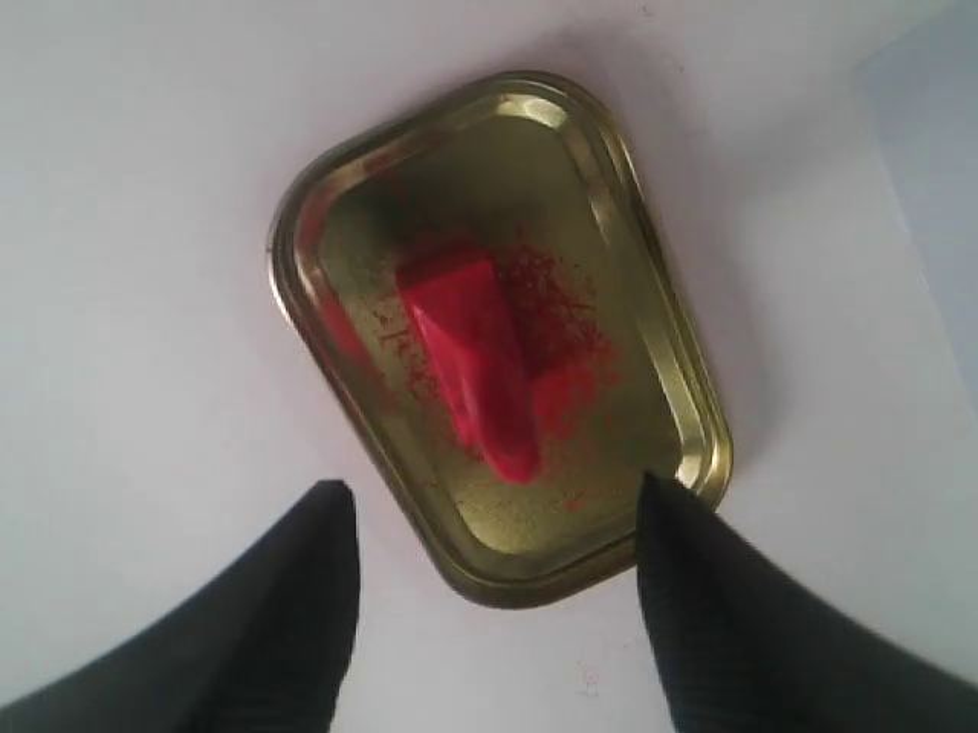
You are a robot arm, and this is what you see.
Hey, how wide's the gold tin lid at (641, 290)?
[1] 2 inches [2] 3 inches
[2]
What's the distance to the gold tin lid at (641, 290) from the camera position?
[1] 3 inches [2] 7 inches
[2]
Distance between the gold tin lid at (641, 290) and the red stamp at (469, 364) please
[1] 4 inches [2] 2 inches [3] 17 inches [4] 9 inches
[2]
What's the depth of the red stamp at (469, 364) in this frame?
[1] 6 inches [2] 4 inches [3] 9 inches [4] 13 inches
[1]
